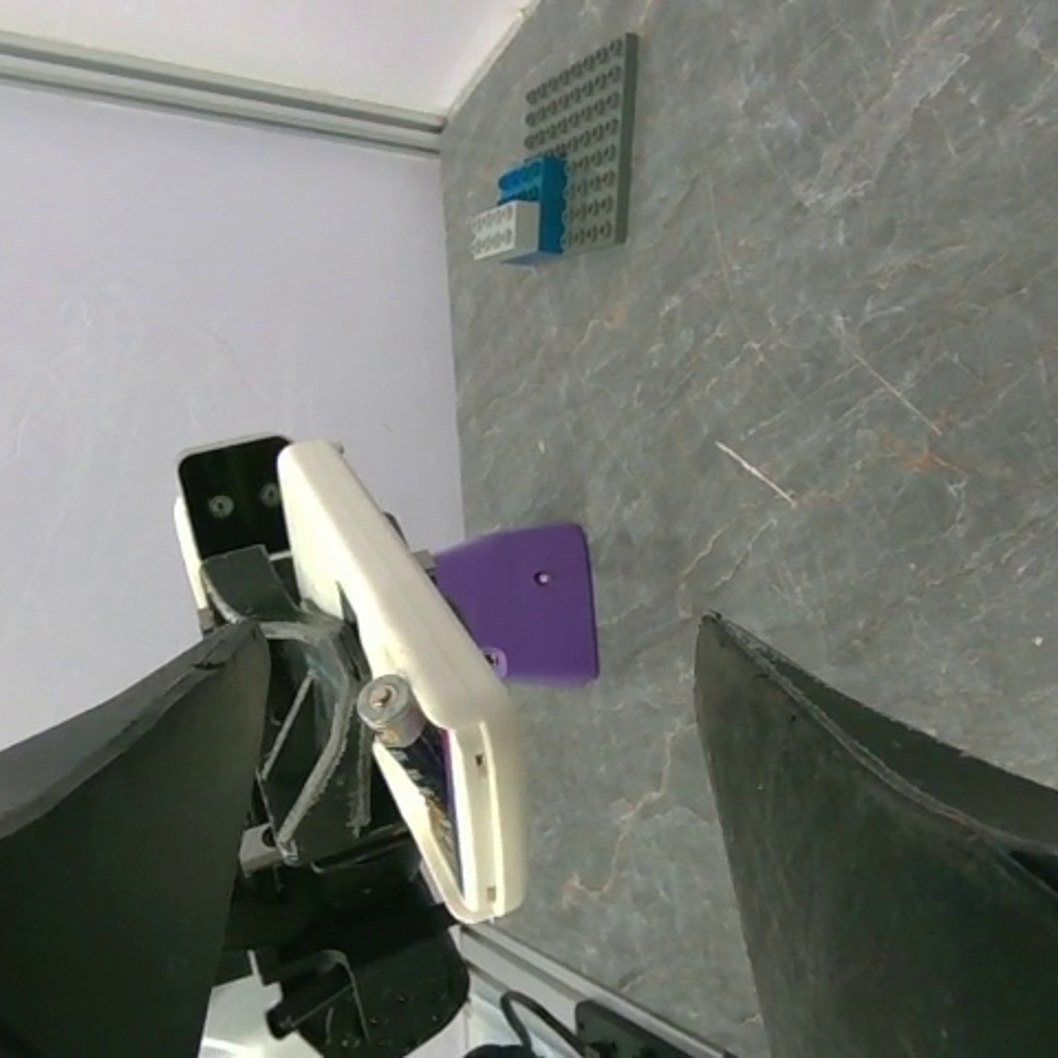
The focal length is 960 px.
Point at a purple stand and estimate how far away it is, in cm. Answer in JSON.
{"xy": [514, 578], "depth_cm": 62.9}
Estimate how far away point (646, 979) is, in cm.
59.0
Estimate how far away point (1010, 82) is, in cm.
36.6
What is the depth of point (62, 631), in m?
0.73
